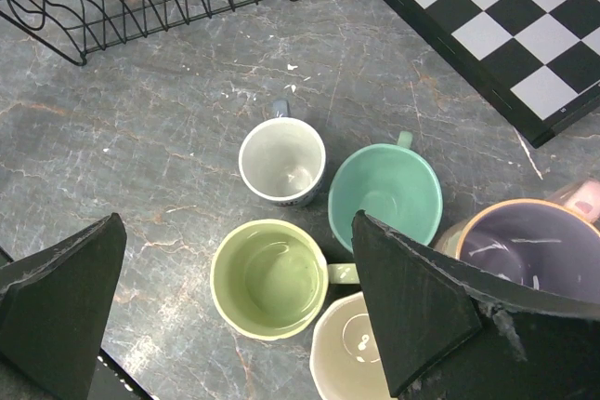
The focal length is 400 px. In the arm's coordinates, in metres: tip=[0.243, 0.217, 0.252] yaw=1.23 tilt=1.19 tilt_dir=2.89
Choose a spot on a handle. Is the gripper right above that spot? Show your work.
Handle: pixel (583, 195)
Where the gripper would land: (297, 268)
Offset right in the picture ≈ 0.191 m
Offset up in the picture ≈ 0.035 m
Picture right, in the arm's axes = (cos(yaw), sin(yaw)) = (cos(1.23), sin(1.23)) = (0.334, 0.942)
Picture up, in the arm's axes = (-sin(yaw), cos(yaw)) = (-0.942, 0.334)
Move = offset right × picture right + offset up × picture up = 0.191 × (0.334, 0.942) + 0.035 × (-0.942, 0.334) = (0.031, 0.192) m
New position = tip + move = (0.243, 0.217) + (0.031, 0.192) = (0.274, 0.409) m
Distance to move = √(0.031² + 0.192²) = 0.194 m
Lined up (within 0.02 m)? 0.194 ≥ 0.02, so no
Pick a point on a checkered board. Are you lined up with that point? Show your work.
Checkered board: pixel (528, 14)
Where the gripper would land: (297, 268)
Offset right in the picture ≈ 0.216 m
Offset up in the picture ≈ 0.213 m
Picture right, in the arm's axes = (cos(yaw), sin(yaw)) = (cos(1.23), sin(1.23)) = (0.334, 0.942)
Picture up, in the arm's axes = (-sin(yaw), cos(yaw)) = (-0.942, 0.334)
Move = offset right × picture right + offset up × picture up = 0.216 × (0.334, 0.942) + 0.213 × (-0.942, 0.334) = (-0.129, 0.275) m
New position = tip + move = (0.243, 0.217) + (-0.129, 0.275) = (0.114, 0.492) m
Distance to move = √((-0.129)² + 0.275²) = 0.304 m
Lined up (within 0.02 m)? 0.304 ≥ 0.02, so no
